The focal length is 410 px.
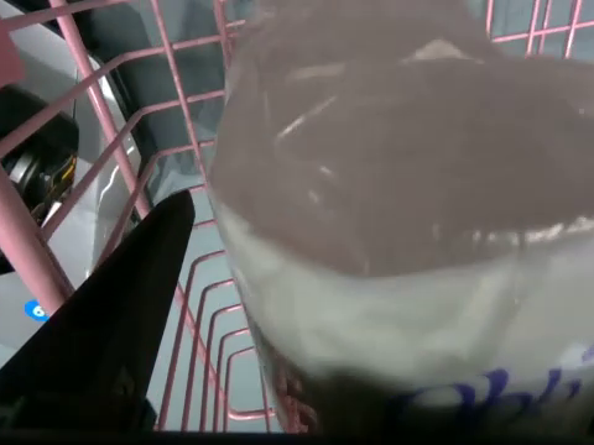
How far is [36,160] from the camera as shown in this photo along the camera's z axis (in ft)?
2.094

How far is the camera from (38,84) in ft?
1.740

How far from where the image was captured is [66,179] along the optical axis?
28.51 inches

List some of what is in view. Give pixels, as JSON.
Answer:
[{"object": "white plastic-wrapped pack", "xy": [441, 223]}]

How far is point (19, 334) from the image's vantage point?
752 mm

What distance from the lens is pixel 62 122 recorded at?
56.2 cm

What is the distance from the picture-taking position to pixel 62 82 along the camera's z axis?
52.9cm
